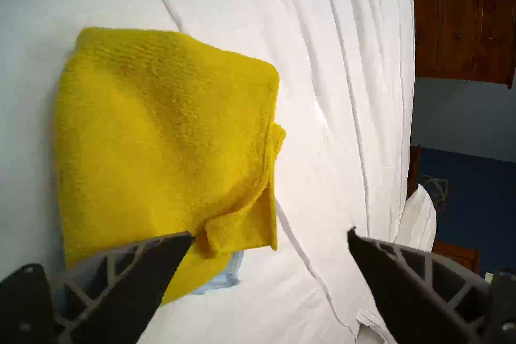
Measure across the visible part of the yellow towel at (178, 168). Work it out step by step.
Real size ≈ 12.3 cm
Endpoints: (55, 159), (273, 175)
Size in the image = √((273 - 55)² + (175 - 159)²) = 219 px
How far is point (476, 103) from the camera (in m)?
1.897
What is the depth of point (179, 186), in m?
0.137
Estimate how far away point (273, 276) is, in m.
0.304
